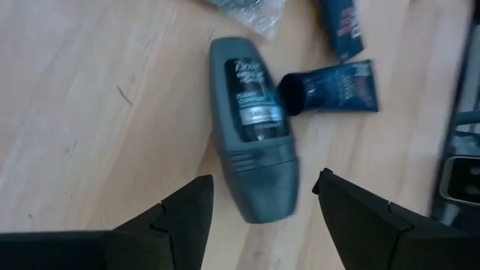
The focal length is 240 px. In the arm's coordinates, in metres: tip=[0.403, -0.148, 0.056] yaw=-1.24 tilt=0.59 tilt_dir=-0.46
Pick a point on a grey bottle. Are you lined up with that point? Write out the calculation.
Grey bottle: pixel (251, 127)
Where the gripper would land: (254, 177)
Error right in the image ≈ 0.000 m
Error up in the image ≈ 0.024 m
Image right, in the arm's axes = (cos(yaw), sin(yaw)) = (cos(-1.24), sin(-1.24)) = (0.325, -0.946)
Image up, in the arm's axes = (-sin(yaw), cos(yaw)) = (0.946, 0.325)
Move = error right * image right + error up * image up = 0.000 * (0.325, -0.946) + 0.024 * (0.946, 0.325) = (0.023, 0.008) m
Goal = tip + move = (0.403, -0.148) + (0.023, 0.008) = (0.426, -0.140) m
Distance to move = sqrt(0.023^2 + 0.008^2) = 0.024 m
Lined up (within 0.02 m)? 0.024 >= 0.02, so no
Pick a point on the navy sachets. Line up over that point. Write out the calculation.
Navy sachets: pixel (334, 86)
Where the gripper would land: (254, 177)
Error right in the image ≈ 0.074 m
Error up in the image ≈ 0.057 m
Image right, in the arm's axes = (cos(yaw), sin(yaw)) = (cos(-1.24), sin(-1.24)) = (0.325, -0.946)
Image up, in the arm's axes = (-sin(yaw), cos(yaw)) = (0.946, 0.325)
Move = error right * image right + error up * image up = 0.074 * (0.325, -0.946) + 0.057 * (0.946, 0.325) = (0.078, -0.051) m
Goal = tip + move = (0.403, -0.148) + (0.078, -0.051) = (0.481, -0.199) m
Distance to move = sqrt(0.078^2 + (-0.051)^2) = 0.093 m
Already lined up (within 0.02 m)? 0.093 >= 0.02, so no
